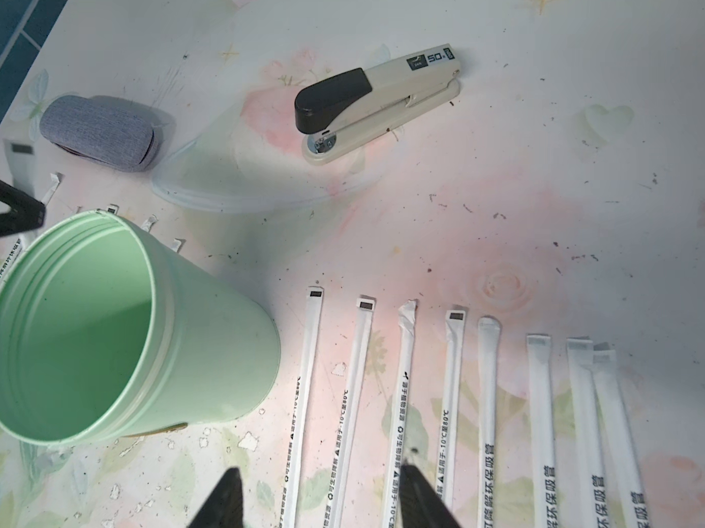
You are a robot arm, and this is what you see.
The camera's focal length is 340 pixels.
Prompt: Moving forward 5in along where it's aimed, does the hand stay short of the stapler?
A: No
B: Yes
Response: B

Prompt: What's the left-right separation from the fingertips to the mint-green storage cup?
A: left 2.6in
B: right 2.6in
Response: A

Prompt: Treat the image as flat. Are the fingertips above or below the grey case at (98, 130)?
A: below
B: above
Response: A

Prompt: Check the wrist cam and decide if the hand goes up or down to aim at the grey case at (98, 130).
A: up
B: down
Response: A

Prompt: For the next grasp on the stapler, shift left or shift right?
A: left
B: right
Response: B

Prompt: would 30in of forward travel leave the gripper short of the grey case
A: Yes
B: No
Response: B

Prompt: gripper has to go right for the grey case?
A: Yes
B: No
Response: B

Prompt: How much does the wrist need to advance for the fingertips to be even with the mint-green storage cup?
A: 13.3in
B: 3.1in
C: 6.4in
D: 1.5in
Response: B

